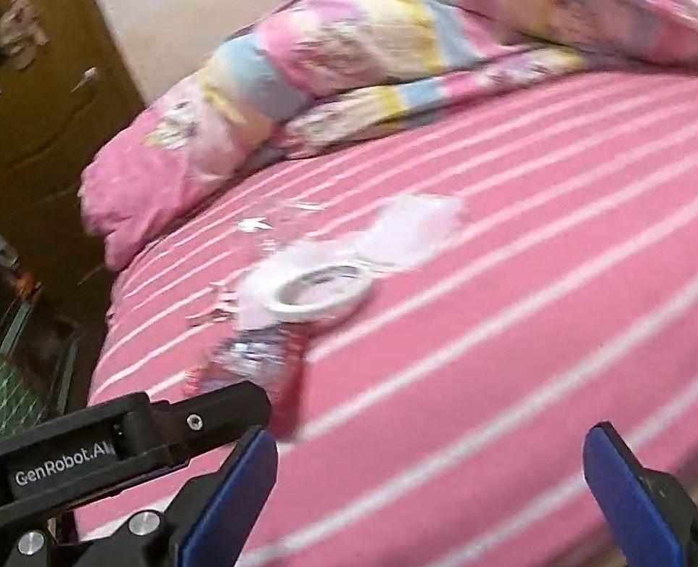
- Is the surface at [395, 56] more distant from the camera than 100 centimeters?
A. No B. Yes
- A
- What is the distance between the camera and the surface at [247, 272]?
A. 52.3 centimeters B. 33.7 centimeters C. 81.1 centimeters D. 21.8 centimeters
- A
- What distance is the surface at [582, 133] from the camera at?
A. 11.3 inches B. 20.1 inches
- B
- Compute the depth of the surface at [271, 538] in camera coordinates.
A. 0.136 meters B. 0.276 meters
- B
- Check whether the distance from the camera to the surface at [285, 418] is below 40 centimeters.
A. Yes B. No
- A
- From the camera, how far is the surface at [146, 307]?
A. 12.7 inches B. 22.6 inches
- B
